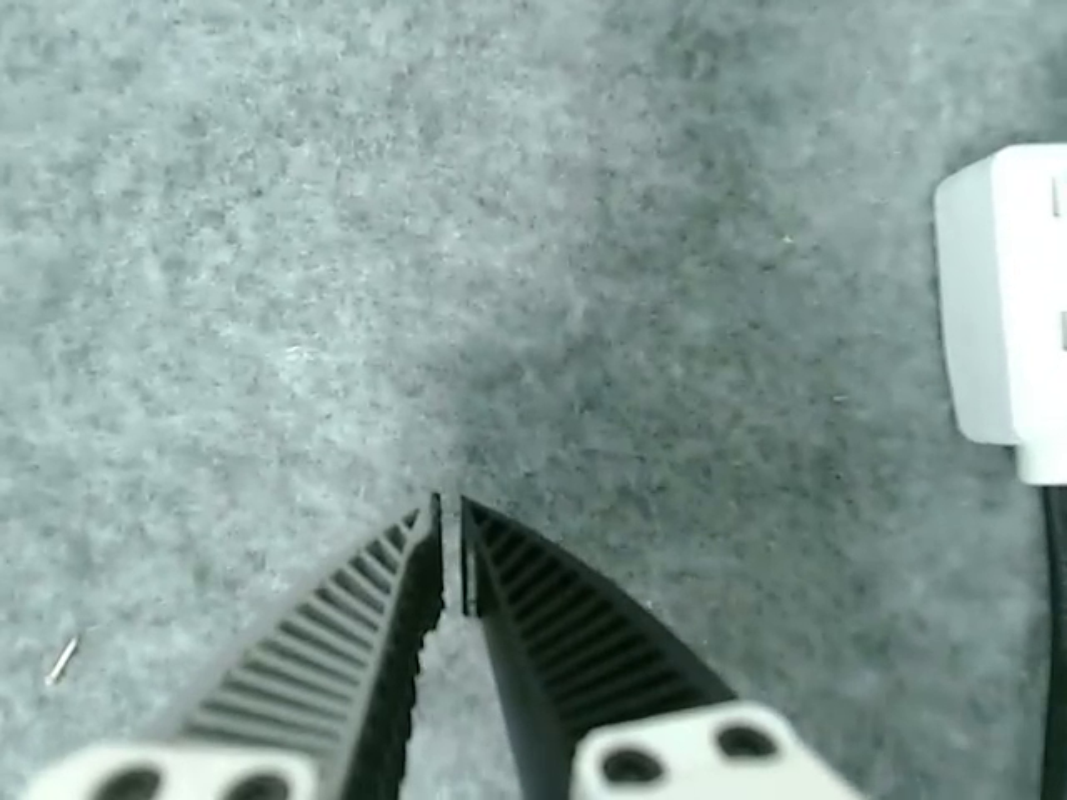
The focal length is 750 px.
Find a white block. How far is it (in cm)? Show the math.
Position in the image: (1001, 300)
Edges: (1000, 150), (1000, 444)
Apparent size = 444 - 150 = 294 px
Real size ≈ 4.9 cm
Distance from the camera = focal length × real size / apparent size = 750 × 4.9 / 294 = 12.5 cm
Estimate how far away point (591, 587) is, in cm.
10.0
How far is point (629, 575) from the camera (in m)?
0.142
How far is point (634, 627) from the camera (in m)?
0.091
